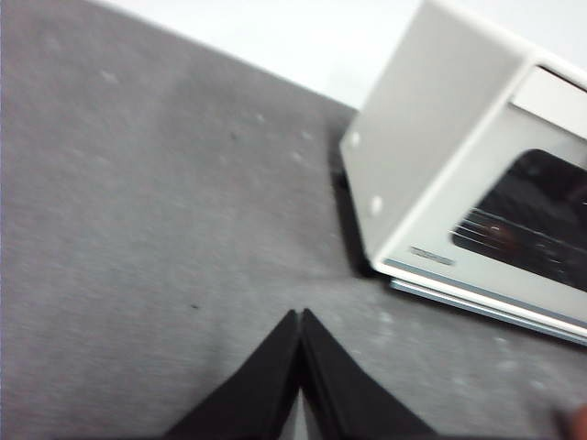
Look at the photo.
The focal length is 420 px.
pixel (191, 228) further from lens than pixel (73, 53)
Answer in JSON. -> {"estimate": false}
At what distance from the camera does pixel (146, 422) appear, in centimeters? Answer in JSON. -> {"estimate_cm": 19.9}
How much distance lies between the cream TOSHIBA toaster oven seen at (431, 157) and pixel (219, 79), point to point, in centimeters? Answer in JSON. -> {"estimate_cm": 37.7}
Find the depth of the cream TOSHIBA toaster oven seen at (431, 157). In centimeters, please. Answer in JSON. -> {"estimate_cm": 28.8}
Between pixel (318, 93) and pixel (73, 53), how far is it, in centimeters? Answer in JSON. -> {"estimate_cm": 38.0}
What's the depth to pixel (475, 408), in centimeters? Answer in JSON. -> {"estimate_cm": 29.9}
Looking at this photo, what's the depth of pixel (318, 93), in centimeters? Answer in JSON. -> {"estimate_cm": 70.8}
